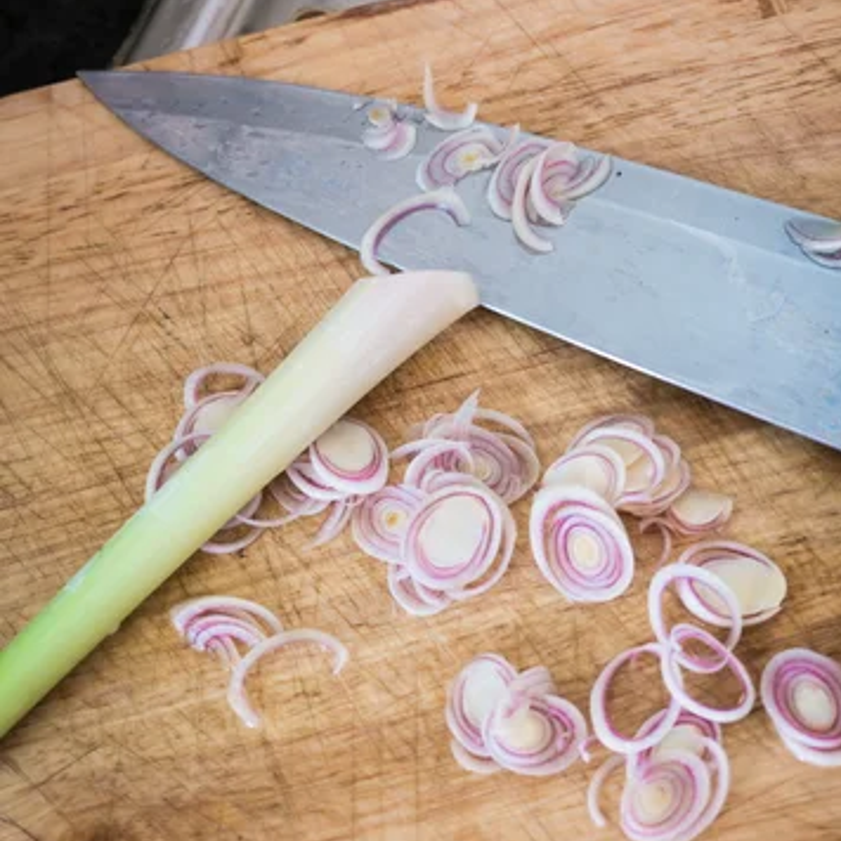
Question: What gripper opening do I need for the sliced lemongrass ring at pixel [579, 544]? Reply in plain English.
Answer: My estimate is 1.3 centimeters.

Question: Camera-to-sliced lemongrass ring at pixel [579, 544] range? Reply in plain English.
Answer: It's roughly 31.8 centimeters from the lens.

